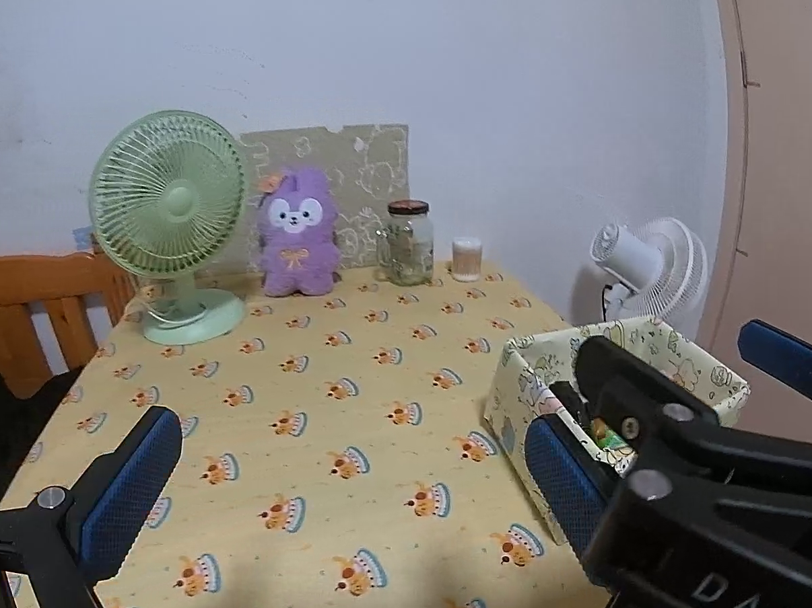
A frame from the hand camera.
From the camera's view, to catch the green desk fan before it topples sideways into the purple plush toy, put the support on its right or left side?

Right

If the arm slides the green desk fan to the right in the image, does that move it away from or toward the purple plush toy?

Toward

